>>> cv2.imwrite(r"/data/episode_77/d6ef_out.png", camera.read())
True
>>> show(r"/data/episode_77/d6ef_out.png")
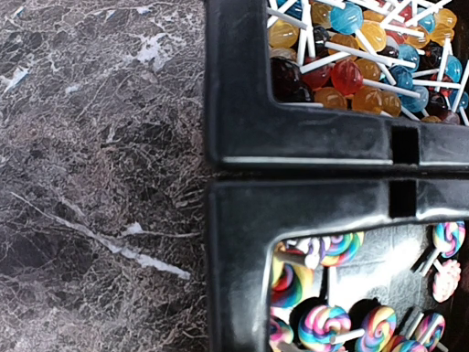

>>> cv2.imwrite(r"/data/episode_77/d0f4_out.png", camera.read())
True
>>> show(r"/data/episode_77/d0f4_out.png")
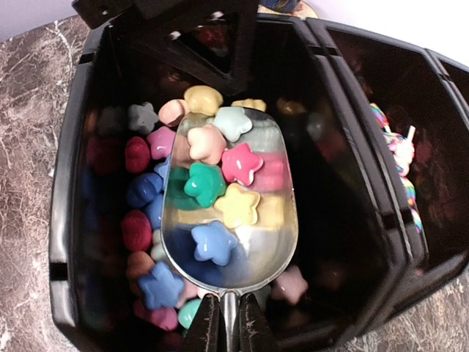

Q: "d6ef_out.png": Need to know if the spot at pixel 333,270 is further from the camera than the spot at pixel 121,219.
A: No
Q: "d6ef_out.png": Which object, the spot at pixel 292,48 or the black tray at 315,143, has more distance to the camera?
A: The spot at pixel 292,48
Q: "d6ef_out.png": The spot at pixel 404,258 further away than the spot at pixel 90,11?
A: No
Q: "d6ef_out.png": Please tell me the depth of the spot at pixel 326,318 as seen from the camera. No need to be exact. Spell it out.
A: Twelve centimetres
